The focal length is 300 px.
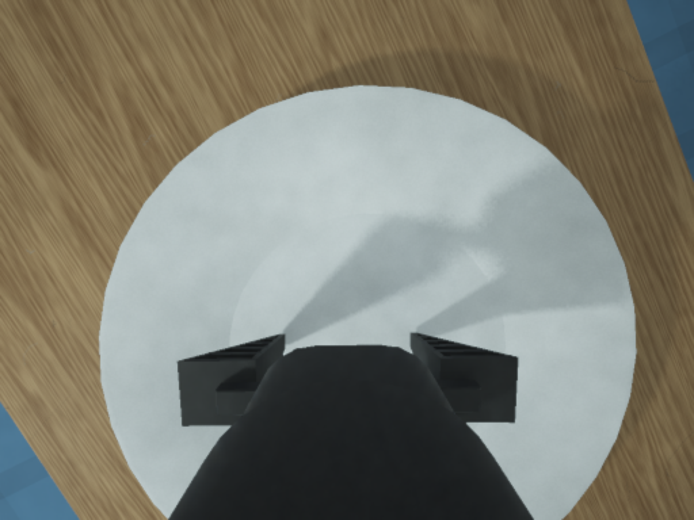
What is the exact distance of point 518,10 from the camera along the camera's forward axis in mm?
151

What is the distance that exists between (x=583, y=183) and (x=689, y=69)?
0.255 ft

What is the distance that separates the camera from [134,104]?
0.152m

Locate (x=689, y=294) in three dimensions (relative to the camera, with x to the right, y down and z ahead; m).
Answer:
(0.192, 0.019, 0.167)

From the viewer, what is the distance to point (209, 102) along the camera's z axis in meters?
0.153

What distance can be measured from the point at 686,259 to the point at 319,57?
0.227 metres

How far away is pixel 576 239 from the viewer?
145 millimetres

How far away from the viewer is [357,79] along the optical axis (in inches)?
6.01

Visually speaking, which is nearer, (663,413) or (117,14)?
(117,14)

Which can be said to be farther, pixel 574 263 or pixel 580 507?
pixel 580 507

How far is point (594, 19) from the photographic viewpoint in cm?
15.2

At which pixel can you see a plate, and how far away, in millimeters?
(376, 266), 158 millimeters

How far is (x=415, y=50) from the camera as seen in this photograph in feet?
0.498

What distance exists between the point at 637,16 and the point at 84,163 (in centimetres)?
29.4

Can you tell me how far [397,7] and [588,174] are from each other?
13.2cm

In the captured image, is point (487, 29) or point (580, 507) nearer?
point (487, 29)

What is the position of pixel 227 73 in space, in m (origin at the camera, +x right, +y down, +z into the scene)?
(-0.061, -0.095, 0.151)

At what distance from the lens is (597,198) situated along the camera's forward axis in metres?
0.161
